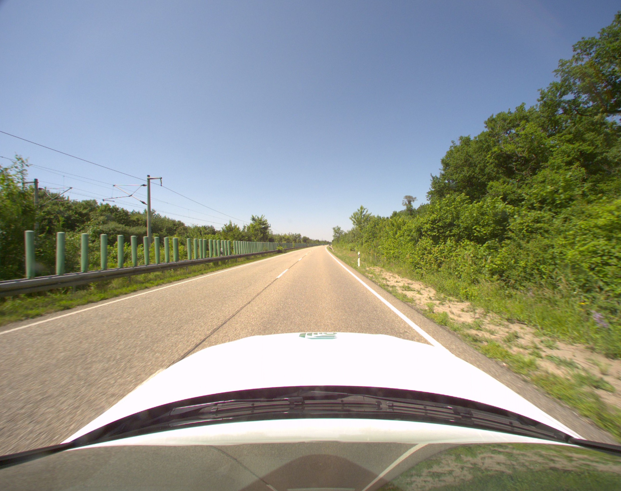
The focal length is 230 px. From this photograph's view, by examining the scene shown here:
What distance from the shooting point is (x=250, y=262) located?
20.5m

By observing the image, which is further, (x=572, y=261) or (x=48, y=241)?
(x=48, y=241)

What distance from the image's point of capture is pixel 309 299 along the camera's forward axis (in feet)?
21.1

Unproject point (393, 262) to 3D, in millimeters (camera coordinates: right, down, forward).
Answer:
(5102, 1155, 15048)

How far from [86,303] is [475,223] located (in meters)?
12.7

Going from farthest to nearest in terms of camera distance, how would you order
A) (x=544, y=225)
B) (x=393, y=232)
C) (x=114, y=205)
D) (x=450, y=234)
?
(x=114, y=205) → (x=393, y=232) → (x=450, y=234) → (x=544, y=225)

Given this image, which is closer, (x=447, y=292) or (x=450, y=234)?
(x=447, y=292)

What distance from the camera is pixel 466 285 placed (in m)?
7.38

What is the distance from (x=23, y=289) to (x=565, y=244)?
12.8 m

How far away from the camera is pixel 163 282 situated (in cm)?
943

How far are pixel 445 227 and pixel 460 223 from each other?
1.48 metres

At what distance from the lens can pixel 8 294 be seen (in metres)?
5.24

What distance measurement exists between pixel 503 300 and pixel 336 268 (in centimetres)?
955

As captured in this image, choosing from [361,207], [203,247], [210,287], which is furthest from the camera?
[361,207]

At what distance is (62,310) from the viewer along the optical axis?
5455mm

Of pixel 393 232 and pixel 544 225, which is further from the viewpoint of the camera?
pixel 393 232

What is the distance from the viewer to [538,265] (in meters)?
5.56

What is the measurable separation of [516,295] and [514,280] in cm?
84

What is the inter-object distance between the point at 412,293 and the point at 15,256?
13.2 meters

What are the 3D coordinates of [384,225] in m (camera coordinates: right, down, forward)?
(7.52, -1.95, 24.98)

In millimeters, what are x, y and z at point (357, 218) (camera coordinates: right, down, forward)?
(5640, -3348, 30980)

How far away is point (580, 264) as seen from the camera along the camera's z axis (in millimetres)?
4744

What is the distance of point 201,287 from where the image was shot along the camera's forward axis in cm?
830
